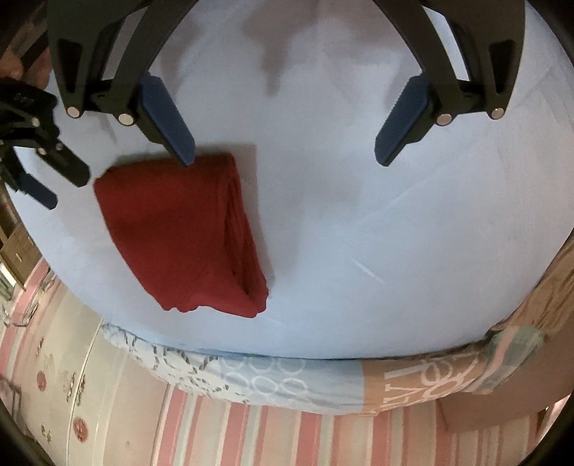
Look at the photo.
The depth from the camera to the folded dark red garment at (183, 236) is 21.6cm.
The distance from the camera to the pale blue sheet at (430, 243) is 26.0cm.
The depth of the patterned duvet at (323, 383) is 58.8cm.
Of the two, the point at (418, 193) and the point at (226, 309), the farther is the point at (226, 309).
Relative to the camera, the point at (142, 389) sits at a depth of 101.3cm.
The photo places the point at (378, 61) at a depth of 13.3cm.
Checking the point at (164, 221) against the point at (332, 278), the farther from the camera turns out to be the point at (332, 278).
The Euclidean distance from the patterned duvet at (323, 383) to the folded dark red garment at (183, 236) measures 65.7cm.
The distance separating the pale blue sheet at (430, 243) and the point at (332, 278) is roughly 15.9cm.
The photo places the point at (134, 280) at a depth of 43.5cm.
